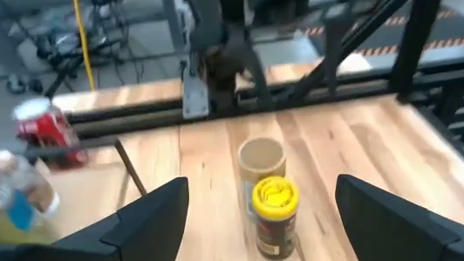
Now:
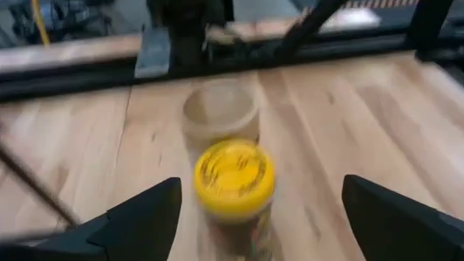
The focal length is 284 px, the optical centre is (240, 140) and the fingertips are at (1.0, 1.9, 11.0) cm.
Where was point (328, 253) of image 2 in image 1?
[330, 245]
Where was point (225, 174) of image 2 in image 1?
[270, 196]
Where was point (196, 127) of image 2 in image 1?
[249, 168]
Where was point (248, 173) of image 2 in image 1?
[283, 196]
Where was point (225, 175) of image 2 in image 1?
[270, 197]
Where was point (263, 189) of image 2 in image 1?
[292, 205]
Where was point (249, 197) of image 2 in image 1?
[284, 209]
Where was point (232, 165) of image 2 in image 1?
[275, 191]
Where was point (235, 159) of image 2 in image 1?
[276, 188]
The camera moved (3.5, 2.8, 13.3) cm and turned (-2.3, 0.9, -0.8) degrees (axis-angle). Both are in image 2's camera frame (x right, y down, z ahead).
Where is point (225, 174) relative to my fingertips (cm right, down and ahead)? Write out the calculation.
Same point in image 1: (270, 196)
Lens distortion: small
Corrected for the turn = (270, 196) rotated by (2.3, -0.9, 0.8) degrees = (265, 185)
Shift in x = 265 - 225 = 40 px
Pixels from centre = 265 - 240 = 25 px
Depth = (focal length * move right - pixels from centre * move ahead) / shift = (284 * 3.5 - 25 * 13.3) / 40 = (994 - 332.5) / 40 = 661.5 / 40 = 16.5 cm
Right of the camera = (x - centre x) * depth / focal length = (225 - 240) * 16.5 / 284 = -0.9 cm
Down from the camera = (y - centre y) * depth / focal length = (174 - 140) * 16.5 / 284 = 2.0 cm
Offset = (right, down, depth) - fingertips = (-0.9, 2.0, 16.5) - (1.0, 1.9, 11.0) = (-1.9, 0.1, 5.5) cm
Between the fingers? no
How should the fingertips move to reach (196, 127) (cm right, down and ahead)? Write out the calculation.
Same point in image 1: (249, 168)
Lens distortion: small
Corrected for the turn = (249, 168) rotated by (2.3, -0.9, 0.8) degrees = (244, 157)
Shift in x = 244 - 196 = 48 px
Pixels from centre = 244 - 240 = 4 px
Depth = (focal length * move right - pixels from centre * move ahead) / shift = (284 * 3.5 - 4 * 13.3) / 48 = (994 - 53.2) / 48 = 940.8 / 48 = 19.6 cm
Right of the camera = (x - centre x) * depth / focal length = (196 - 240) * 19.6 / 284 = -3.0 cm
Down from the camera = (y - centre y) * depth / focal length = (127 - 140) * 19.6 / 284 = -0.9 cm
Offset = (right, down, depth) - fingertips = (-3.0, -0.9, 19.6) - (1.0, 1.9, 11.0) = (-4.0, -2.8, 8.6) cm
Between the fingers? no
